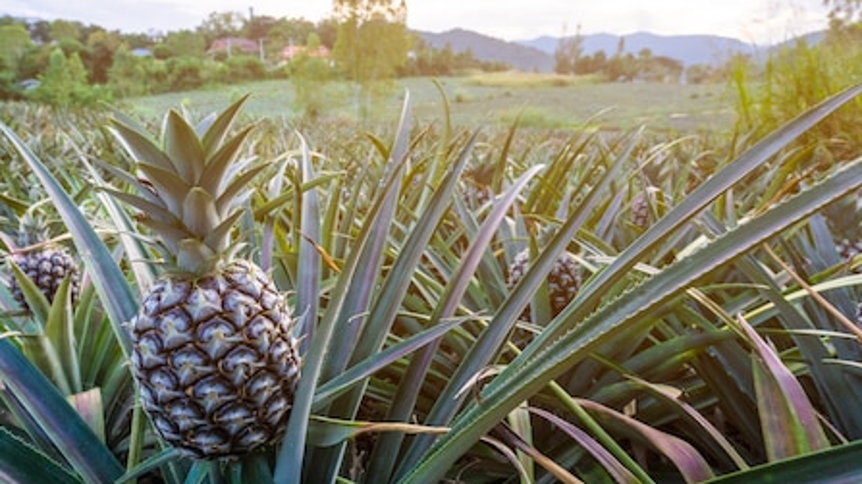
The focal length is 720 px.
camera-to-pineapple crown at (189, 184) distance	56 cm
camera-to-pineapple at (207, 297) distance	56 cm
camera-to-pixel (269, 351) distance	56 cm
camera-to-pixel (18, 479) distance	55 cm
